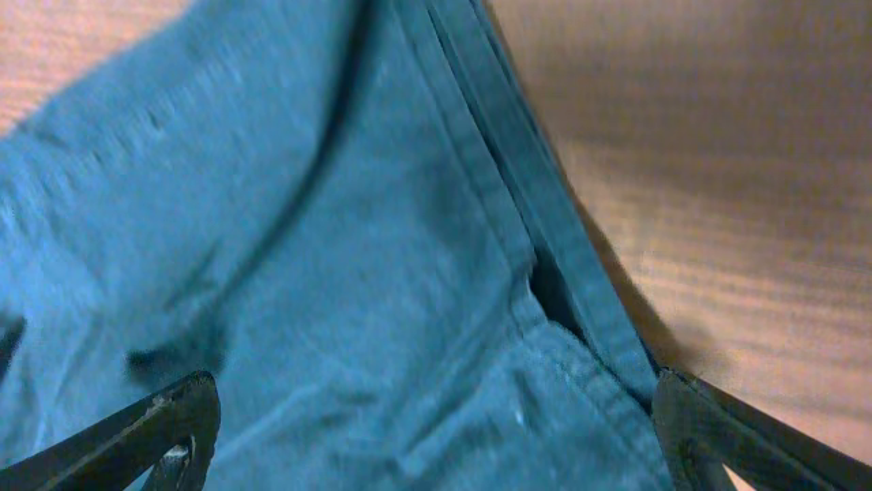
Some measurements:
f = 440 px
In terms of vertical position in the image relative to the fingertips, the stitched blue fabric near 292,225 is further up.
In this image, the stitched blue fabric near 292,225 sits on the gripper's left.
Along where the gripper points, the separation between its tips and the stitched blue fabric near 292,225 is 108 mm.
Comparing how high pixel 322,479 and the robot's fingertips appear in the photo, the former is lower.
